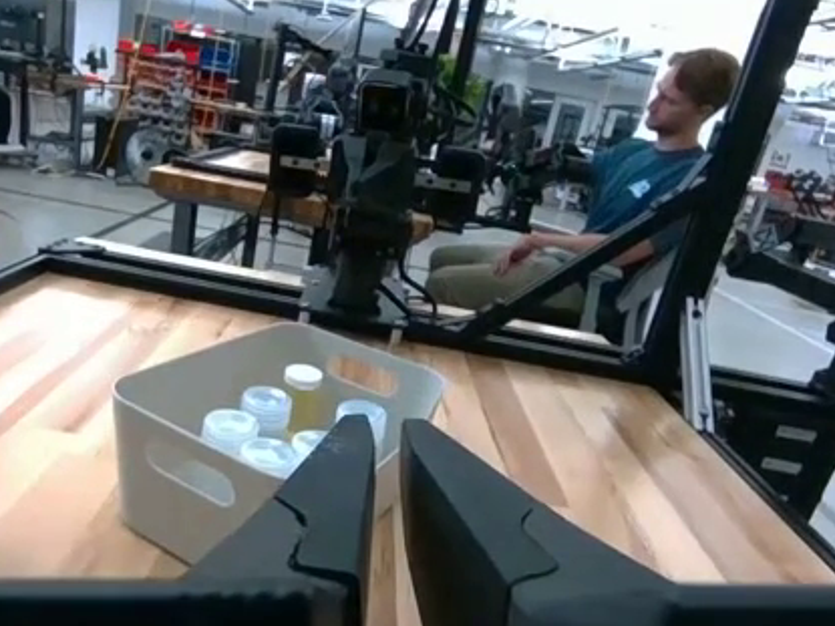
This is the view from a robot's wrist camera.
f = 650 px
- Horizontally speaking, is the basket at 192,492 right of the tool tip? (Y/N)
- N
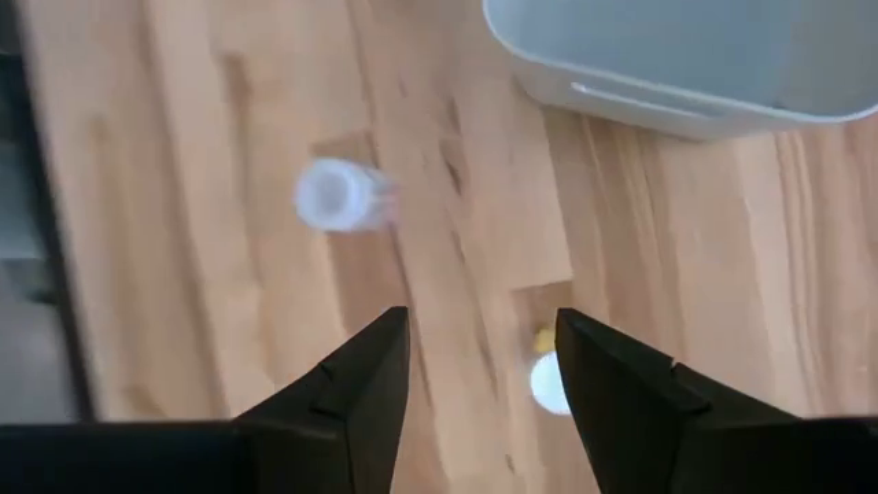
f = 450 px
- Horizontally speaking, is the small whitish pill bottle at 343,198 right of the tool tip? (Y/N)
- N
